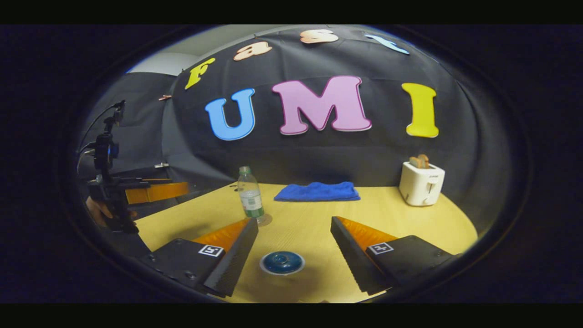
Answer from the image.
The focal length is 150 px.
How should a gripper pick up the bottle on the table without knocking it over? Grasp it gently around its middle
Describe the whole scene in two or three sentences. A fisheye view shows a light wooden table with a bottle, a folded blue cloth, a white toaster and a round blue object on it. Colorful letters hang on a black cloth backdrop behind the table. Two orange and black gripper fingers reach in from the bottom, and another device with an orange part is at the left.
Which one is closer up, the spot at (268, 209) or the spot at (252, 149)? spot at (268, 209)
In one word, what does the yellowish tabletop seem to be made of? Wood
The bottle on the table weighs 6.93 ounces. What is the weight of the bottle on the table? 6.93 ounces
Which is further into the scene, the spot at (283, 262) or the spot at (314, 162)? spot at (314, 162)
